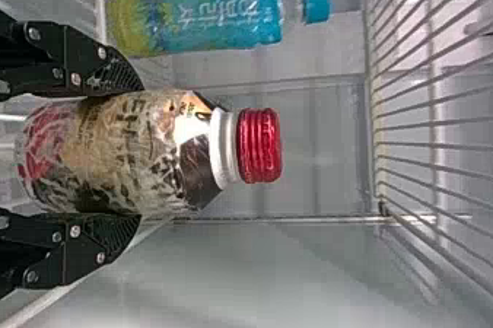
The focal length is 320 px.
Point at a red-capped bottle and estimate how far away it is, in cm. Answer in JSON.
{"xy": [142, 152], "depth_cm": 13.3}
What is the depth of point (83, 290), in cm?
23.8
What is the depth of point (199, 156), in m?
0.134
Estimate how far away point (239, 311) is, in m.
0.198
